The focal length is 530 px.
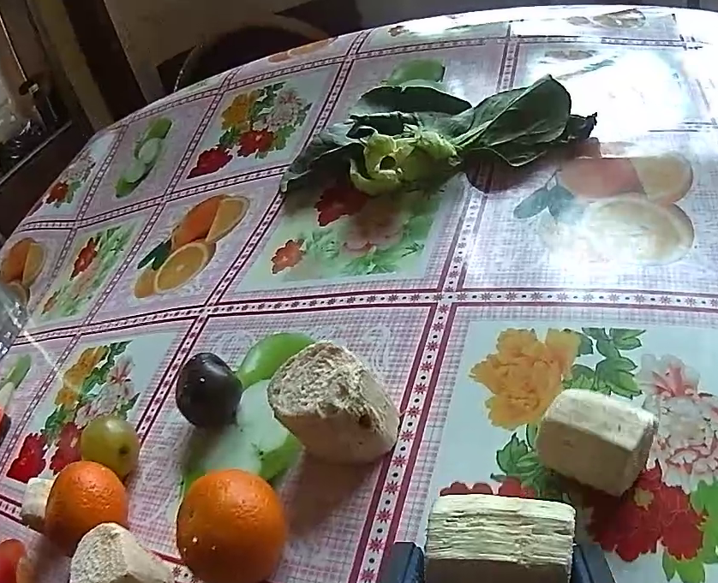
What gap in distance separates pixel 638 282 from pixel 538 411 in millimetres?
68

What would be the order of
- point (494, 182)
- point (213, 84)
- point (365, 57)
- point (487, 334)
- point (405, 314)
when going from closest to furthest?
point (487, 334)
point (405, 314)
point (494, 182)
point (365, 57)
point (213, 84)

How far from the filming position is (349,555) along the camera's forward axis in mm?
136

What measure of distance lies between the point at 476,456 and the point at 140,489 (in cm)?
13.3

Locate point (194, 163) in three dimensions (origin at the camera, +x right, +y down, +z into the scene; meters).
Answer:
(-0.133, -0.106, 0.400)

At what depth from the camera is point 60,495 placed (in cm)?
15.8

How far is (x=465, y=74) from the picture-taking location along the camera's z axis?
33.5 centimetres

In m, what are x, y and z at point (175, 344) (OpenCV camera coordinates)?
(-0.091, 0.021, 0.249)

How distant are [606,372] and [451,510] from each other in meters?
0.078

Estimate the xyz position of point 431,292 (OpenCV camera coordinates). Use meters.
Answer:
(0.029, 0.000, 0.209)

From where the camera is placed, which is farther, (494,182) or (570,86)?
(570,86)

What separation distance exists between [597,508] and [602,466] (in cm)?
1.5

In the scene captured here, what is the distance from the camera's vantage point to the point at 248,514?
0.127m

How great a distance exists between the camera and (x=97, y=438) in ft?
0.611

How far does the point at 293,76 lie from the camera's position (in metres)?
0.409

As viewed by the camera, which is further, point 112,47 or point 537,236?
point 112,47

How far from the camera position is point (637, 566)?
4.06 inches

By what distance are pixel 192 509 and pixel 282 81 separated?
1.187 ft

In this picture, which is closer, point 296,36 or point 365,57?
point 365,57

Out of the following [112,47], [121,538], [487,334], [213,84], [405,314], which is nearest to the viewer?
[121,538]

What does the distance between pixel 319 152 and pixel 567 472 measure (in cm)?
25.2

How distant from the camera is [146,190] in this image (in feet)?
1.349

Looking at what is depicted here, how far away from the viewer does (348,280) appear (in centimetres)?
23.4
